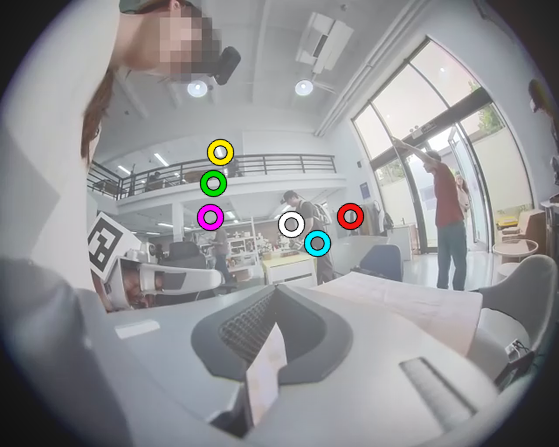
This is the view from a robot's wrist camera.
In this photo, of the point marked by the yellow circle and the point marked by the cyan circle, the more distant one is the point marked by the yellow circle.
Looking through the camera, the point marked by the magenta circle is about 20.3 ft away.
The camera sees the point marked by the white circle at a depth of 26.1 ft.
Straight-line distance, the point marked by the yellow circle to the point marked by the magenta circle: 10.9 ft.
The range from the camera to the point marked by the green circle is 10.9 ft.
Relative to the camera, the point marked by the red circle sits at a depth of 12.2 ft.
